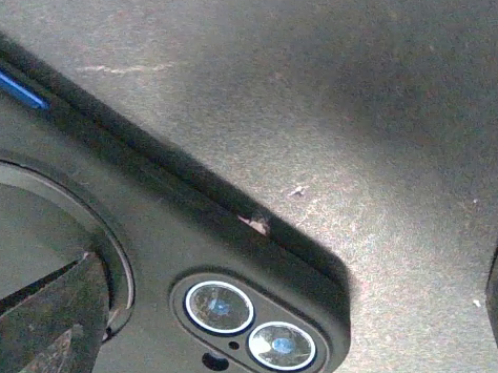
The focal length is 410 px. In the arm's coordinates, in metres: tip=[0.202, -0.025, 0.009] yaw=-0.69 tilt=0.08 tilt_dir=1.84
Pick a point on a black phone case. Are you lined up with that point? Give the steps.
Black phone case: pixel (180, 240)
Going straight down, the gripper lands at: (299, 281)
Gap right in the picture ≈ -0.026 m
Gap up in the picture ≈ 0.012 m
Picture right, in the arm's axes = (cos(yaw), sin(yaw)) = (cos(-0.69), sin(-0.69)) = (0.771, -0.637)
Picture up, in the arm's axes = (-sin(yaw), cos(yaw)) = (0.637, 0.771)
Move = gap right × picture right + gap up × picture up = -0.026 × (0.771, -0.637) + 0.012 × (0.637, 0.771) = (-0.012, 0.026) m
New position = tip + move = (0.202, -0.025) + (-0.012, 0.026) = (0.190, 0.001) m
Distance to move = √((-0.012)² + 0.026²) = 0.029 m
Lined up (within 0.02 m)? 0.029 ≥ 0.02, so no
